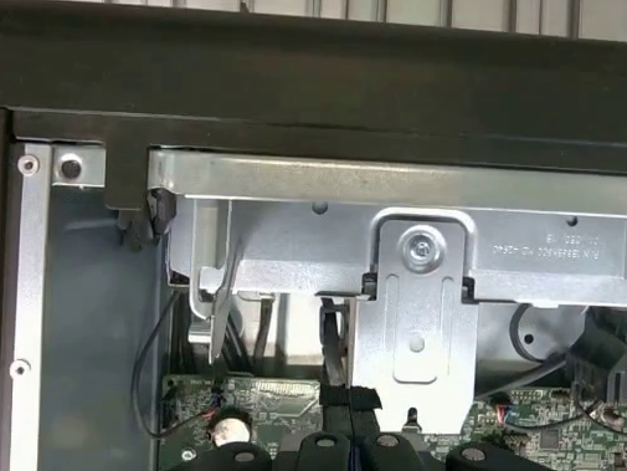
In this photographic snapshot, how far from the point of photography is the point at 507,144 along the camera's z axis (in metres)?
0.123

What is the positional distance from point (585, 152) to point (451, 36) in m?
0.045

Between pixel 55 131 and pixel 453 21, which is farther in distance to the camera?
pixel 453 21

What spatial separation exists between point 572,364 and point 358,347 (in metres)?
0.113

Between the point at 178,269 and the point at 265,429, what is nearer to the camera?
the point at 178,269

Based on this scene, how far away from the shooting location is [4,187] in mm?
119

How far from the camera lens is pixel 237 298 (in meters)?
0.295

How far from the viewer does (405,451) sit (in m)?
0.110

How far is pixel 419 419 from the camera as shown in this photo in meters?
0.198

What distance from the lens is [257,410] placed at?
0.280 metres

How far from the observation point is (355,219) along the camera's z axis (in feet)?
0.631

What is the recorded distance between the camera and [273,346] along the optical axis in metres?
0.294

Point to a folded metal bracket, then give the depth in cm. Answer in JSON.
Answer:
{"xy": [420, 286], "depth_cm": 19.5}

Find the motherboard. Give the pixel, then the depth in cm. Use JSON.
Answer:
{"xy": [543, 440], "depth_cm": 28.7}

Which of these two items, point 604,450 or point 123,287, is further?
point 604,450

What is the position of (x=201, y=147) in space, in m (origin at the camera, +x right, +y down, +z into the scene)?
(-0.027, -0.022, 0.121)

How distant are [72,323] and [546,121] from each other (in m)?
0.148

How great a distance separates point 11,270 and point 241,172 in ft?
0.202

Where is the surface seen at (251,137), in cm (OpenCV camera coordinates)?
(-1.5, -2.4, 12.0)
